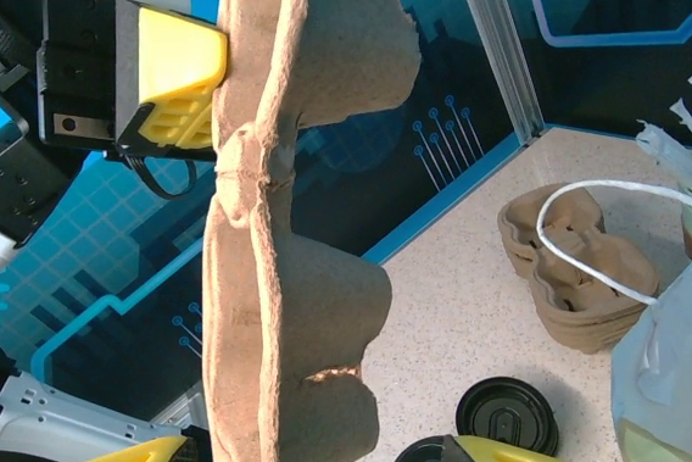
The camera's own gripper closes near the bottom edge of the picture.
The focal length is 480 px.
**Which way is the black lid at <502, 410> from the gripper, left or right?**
Right.

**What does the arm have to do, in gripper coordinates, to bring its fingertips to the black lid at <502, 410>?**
Right: 19.0 cm, down: 25.6 cm and forward: 30.5 cm.

